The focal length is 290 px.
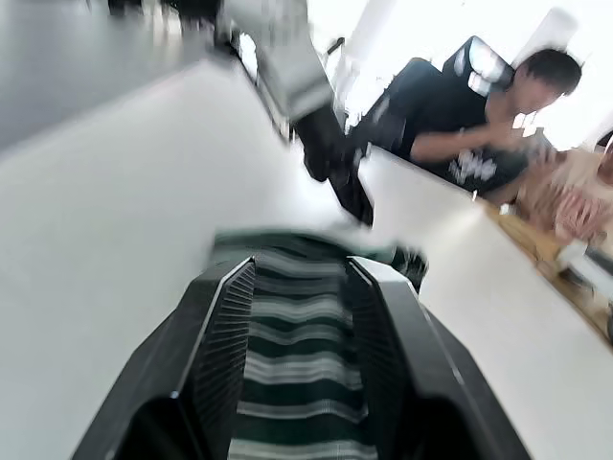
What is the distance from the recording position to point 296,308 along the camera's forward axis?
0.210 metres

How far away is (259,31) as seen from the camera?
23.0cm

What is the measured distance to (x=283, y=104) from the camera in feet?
0.846

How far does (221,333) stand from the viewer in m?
0.066

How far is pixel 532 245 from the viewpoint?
2.356ft

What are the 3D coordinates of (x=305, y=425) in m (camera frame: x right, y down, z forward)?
(0.000, 0.092, 0.152)

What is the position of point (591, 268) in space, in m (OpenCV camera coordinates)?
(0.483, 0.036, 0.485)

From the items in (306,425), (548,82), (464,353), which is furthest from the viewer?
(548,82)

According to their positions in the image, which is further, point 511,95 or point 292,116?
point 511,95

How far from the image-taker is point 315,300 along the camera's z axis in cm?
22.0

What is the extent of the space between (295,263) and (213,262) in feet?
0.221

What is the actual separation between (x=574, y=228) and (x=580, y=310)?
19.22 inches

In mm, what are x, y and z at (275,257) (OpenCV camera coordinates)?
(-24, 8, 238)

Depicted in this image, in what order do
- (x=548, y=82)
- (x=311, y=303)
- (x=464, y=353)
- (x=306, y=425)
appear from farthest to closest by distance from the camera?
(x=548, y=82)
(x=311, y=303)
(x=306, y=425)
(x=464, y=353)

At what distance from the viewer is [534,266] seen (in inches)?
21.13

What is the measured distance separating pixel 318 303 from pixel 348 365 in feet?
0.163

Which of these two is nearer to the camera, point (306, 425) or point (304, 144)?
point (306, 425)

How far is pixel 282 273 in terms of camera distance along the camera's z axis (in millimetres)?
229

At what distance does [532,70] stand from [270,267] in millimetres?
1073

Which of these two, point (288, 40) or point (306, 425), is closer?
point (306, 425)

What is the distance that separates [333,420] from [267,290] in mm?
93

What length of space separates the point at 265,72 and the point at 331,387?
24.9cm

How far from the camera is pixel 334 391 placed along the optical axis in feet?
0.554
